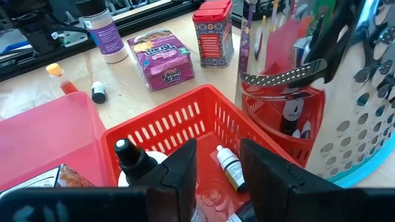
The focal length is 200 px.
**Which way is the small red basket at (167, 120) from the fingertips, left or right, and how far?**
Left by 4.0 centimeters.

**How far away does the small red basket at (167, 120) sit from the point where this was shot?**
19.2 centimeters.

